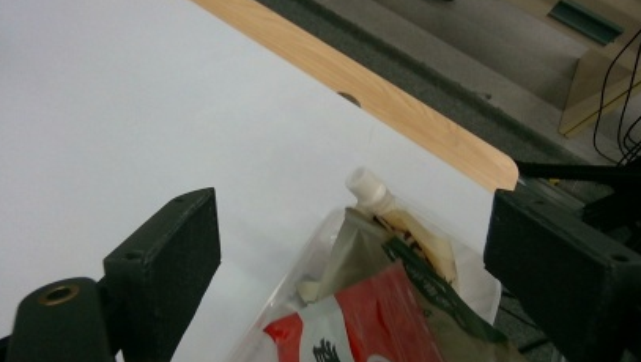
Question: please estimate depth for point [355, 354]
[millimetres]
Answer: It's about 183 mm away.

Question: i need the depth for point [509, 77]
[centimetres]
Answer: It's 148.1 cm away.

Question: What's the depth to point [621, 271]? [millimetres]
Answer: Depth: 61 mm.

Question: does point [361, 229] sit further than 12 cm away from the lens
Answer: Yes.

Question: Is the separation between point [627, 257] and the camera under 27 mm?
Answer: No.

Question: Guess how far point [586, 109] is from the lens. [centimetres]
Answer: Maybe 132.8 cm.

